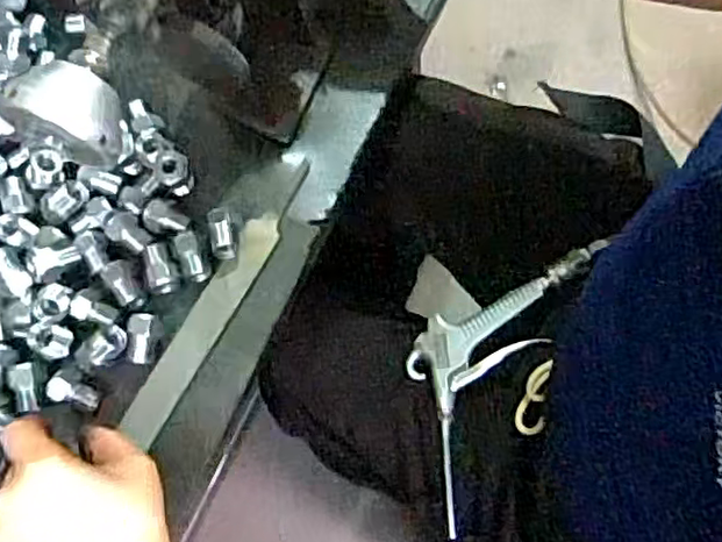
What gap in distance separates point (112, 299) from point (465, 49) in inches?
36.26

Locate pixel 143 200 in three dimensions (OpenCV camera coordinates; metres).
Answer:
(-0.141, -0.045, 0.469)

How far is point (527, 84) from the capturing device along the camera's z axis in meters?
1.202

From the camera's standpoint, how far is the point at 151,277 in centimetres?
44.9

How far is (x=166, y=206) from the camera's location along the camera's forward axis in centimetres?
46.3

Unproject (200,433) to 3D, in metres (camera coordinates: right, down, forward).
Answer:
(-0.100, 0.102, 0.447)

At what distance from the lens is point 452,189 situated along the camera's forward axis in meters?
0.601

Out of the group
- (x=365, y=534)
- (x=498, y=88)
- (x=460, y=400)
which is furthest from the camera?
(x=498, y=88)

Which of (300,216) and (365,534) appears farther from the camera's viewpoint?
(365,534)

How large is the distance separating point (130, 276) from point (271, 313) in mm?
92

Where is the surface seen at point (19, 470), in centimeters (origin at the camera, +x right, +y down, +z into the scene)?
(-16.9, 9.9, 35.4)

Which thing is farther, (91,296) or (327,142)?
(327,142)

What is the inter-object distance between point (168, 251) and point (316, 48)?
0.181 meters

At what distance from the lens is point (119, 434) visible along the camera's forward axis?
0.409 metres

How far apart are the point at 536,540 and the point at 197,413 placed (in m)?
0.259

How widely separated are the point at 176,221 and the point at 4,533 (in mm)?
204

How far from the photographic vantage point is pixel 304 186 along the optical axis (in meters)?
0.488

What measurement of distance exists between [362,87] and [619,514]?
0.347 meters

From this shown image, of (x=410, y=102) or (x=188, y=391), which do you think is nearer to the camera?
(x=188, y=391)

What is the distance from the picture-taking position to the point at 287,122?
0.500 m

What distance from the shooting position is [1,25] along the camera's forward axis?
51.9 cm

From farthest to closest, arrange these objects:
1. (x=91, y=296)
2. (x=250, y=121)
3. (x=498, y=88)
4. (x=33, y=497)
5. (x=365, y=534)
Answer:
(x=498, y=88)
(x=365, y=534)
(x=250, y=121)
(x=91, y=296)
(x=33, y=497)

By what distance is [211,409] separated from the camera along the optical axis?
0.453 metres
